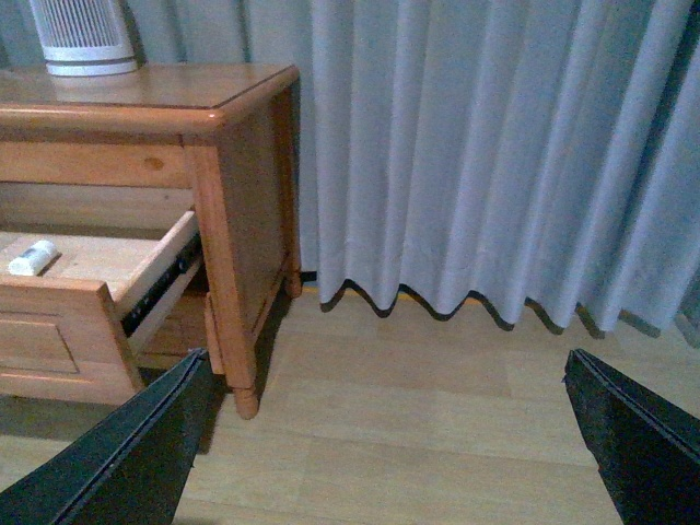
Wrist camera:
Tell me which way, left or right, the TCP should go for the drawer @ 79,322. Left
How far forward must the end effector still travel before its fingertips draw level with the drawer @ 79,322 in cm? Around 21.6 centimeters
